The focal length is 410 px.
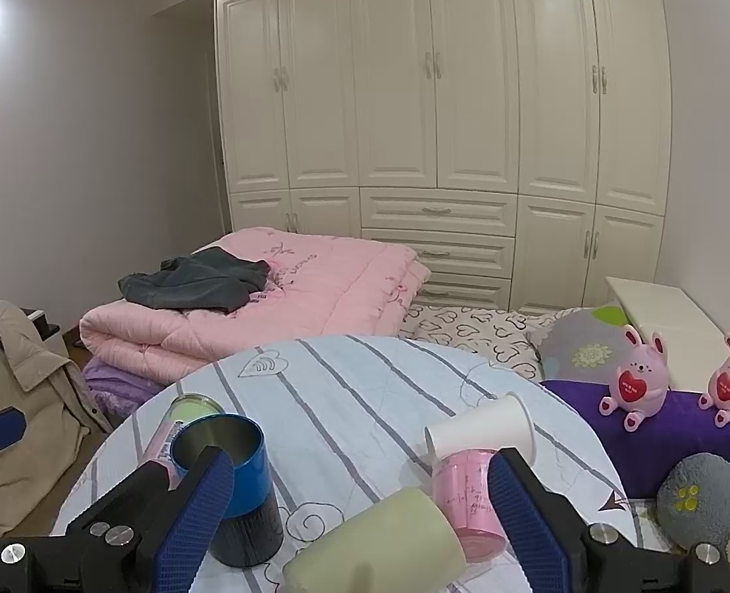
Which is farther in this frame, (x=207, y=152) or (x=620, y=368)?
(x=207, y=152)

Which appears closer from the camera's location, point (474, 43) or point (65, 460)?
point (65, 460)

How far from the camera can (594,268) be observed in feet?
6.127

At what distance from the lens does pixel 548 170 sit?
1.776 meters

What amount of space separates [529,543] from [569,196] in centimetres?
204.9

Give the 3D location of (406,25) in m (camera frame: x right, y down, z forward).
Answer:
(0.206, -1.352, 1.683)

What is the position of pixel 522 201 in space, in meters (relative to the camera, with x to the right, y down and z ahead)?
(0.773, -0.485, 1.876)

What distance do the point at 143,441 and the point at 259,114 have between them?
208.7 centimetres

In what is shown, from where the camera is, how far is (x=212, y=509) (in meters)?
0.091

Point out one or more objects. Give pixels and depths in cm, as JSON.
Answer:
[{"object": "white wardrobe", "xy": [432, 82], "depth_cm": 177.2}, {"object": "round striped table", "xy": [366, 411], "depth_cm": 44.2}, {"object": "pale green cup", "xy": [374, 559], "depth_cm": 20.4}]

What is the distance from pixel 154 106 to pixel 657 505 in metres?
3.634

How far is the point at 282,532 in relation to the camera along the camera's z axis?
28.1 cm

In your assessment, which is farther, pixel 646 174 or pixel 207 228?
pixel 207 228

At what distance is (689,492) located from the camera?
0.481m

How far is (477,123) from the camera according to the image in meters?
1.794

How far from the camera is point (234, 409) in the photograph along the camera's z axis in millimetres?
450

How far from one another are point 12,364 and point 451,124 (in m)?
1.951

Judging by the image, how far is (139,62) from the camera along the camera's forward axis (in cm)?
237.7
